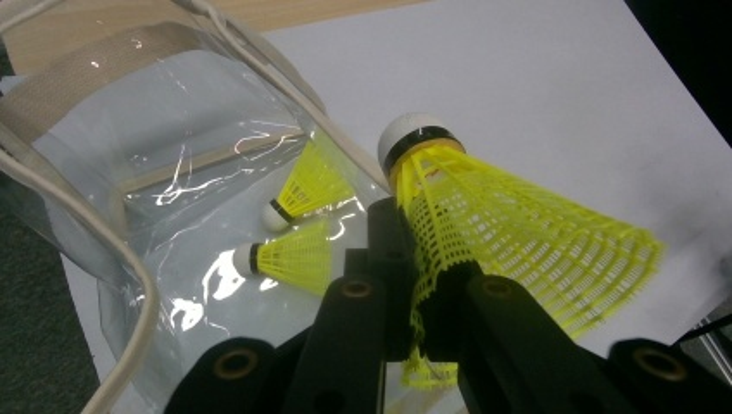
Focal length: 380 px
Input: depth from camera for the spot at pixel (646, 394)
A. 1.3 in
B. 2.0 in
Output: B
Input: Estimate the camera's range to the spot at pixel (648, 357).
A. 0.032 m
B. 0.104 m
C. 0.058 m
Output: C
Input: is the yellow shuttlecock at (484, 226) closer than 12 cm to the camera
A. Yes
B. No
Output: A
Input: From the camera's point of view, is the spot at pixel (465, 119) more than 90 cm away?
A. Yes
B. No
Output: B
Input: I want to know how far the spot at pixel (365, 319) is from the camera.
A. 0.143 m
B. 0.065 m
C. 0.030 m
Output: B
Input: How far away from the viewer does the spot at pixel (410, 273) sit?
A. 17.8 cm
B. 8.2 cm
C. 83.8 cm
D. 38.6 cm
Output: B
